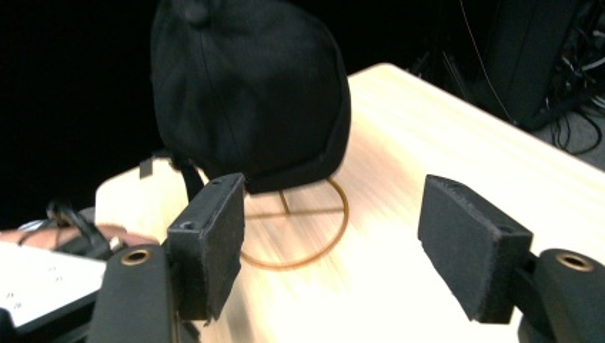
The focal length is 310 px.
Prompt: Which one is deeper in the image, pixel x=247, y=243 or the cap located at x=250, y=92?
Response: Pixel x=247, y=243.

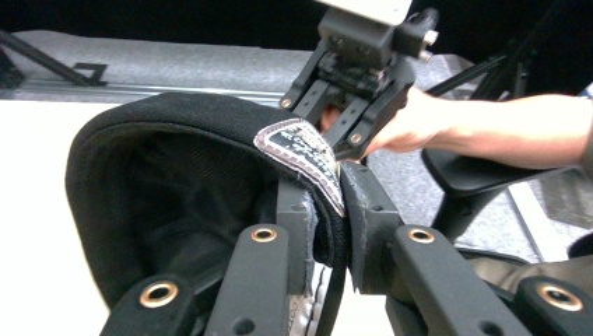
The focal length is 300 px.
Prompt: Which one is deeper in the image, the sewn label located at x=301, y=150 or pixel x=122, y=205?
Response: Pixel x=122, y=205.

